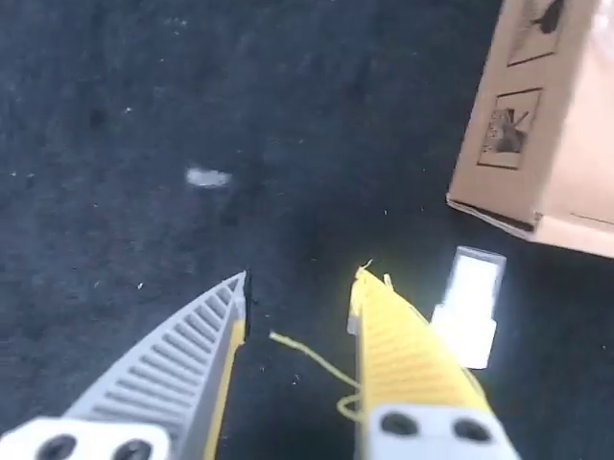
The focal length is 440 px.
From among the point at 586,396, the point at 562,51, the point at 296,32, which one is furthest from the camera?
the point at 586,396

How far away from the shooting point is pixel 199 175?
0.155 metres

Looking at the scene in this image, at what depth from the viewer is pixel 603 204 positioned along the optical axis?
172 mm

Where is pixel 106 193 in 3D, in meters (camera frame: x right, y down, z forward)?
(-0.066, -0.011, 0.153)

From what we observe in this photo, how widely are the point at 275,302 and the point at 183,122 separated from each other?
0.074 meters

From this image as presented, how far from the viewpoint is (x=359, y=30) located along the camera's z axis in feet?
0.495

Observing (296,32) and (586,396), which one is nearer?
(296,32)

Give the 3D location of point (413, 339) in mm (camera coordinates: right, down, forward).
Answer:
(28, 27, 103)

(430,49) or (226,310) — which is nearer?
(226,310)

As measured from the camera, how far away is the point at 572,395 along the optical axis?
0.186 meters

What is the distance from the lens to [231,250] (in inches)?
6.34

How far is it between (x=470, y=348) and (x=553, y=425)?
5.6 cm

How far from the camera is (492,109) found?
14.5cm

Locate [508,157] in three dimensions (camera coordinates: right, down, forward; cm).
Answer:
(6.3, -2.0, 13.0)

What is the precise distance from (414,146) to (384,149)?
0.038ft

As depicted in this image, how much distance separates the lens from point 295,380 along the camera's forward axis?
174 millimetres

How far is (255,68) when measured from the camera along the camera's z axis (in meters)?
0.150

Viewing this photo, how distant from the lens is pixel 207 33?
14.7 cm

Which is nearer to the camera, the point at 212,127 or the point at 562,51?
the point at 562,51

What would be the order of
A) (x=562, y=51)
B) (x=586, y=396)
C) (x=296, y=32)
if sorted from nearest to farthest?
(x=562, y=51)
(x=296, y=32)
(x=586, y=396)

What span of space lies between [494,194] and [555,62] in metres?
0.039

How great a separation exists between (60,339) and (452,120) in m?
0.164

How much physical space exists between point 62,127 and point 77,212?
29mm
